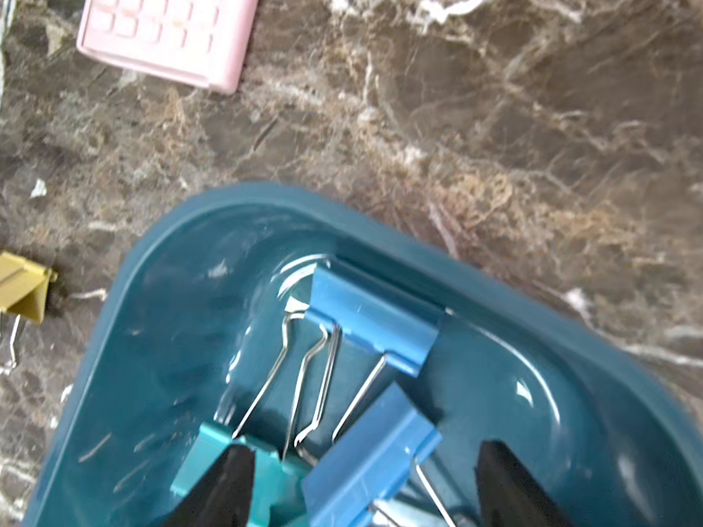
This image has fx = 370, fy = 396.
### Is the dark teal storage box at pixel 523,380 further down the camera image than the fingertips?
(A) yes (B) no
B

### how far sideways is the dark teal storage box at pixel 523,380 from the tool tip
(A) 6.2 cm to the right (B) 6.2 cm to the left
A

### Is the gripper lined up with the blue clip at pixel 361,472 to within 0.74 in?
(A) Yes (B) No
B

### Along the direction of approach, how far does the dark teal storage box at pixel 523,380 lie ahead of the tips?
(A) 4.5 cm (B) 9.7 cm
A

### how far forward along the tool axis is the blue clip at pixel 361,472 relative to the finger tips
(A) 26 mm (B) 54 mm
A

